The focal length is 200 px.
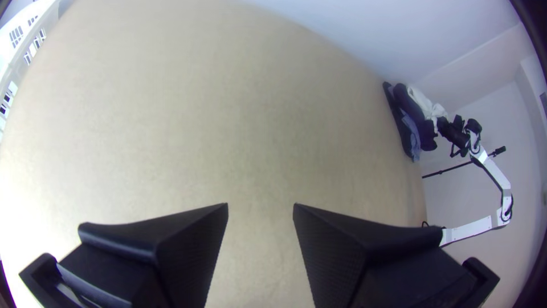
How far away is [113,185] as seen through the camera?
0.168 m

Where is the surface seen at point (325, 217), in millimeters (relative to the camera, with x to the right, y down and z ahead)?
(25, 22, 70)

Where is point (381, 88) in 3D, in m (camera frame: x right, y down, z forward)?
(0.480, -0.275, 0.633)

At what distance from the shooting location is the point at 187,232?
0.062 meters

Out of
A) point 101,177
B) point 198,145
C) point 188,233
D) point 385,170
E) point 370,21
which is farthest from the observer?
point 370,21

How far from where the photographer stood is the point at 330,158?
340 millimetres

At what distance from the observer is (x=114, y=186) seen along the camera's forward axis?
169mm

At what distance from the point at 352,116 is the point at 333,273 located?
0.445 m

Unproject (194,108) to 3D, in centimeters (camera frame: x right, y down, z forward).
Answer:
(-8.6, -6.5, 24.1)

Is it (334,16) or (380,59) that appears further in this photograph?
(380,59)

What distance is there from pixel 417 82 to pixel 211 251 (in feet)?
4.349

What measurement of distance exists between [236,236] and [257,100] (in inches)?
7.85

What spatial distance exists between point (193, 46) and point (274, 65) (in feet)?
0.508

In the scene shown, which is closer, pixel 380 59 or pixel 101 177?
pixel 101 177

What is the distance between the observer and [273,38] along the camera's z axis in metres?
0.372

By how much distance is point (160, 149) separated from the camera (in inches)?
8.13

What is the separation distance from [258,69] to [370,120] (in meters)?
0.348

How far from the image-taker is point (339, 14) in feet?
1.632

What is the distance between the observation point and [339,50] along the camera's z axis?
53.3 centimetres

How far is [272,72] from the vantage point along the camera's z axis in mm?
333

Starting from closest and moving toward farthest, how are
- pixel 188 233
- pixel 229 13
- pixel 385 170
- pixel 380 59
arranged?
1. pixel 188 233
2. pixel 229 13
3. pixel 385 170
4. pixel 380 59

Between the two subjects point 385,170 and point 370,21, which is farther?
point 370,21

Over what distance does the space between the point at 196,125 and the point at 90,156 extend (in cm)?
13.9
